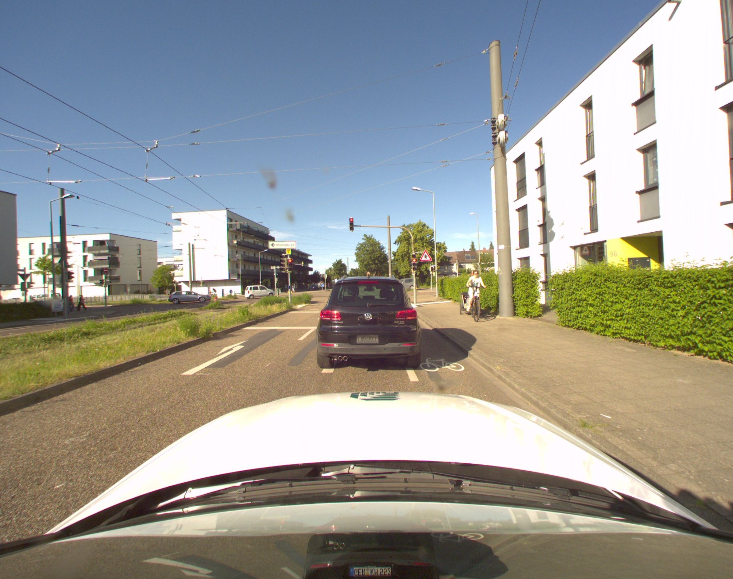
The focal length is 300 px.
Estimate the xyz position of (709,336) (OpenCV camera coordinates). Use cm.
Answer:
(539, 73, 464)

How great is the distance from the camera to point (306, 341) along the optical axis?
7.81 metres

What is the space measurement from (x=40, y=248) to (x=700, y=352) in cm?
9070

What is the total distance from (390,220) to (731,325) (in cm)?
4886

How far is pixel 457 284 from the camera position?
1791 centimetres

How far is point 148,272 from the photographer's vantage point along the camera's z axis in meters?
69.2

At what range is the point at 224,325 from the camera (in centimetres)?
1029

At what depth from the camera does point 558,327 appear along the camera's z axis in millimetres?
7924

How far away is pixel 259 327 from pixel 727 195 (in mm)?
13571

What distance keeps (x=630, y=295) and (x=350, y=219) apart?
1560cm

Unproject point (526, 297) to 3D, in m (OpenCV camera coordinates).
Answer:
(5.60, 0.27, 10.39)

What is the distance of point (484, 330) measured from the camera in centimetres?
819

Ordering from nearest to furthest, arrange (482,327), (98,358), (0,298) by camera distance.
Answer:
(98,358)
(482,327)
(0,298)

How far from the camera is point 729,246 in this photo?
7.19m

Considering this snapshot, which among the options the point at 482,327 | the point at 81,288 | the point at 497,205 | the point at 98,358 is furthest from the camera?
the point at 81,288

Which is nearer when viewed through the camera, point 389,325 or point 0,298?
point 389,325

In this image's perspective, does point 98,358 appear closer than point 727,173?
Yes

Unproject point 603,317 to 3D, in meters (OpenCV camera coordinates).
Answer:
(5.36, 0.61, 6.69)

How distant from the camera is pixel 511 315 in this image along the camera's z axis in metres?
10.6

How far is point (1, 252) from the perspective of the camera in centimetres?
2140

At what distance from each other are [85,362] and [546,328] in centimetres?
1034

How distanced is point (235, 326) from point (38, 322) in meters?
17.2

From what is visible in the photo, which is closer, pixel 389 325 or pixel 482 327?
pixel 389 325
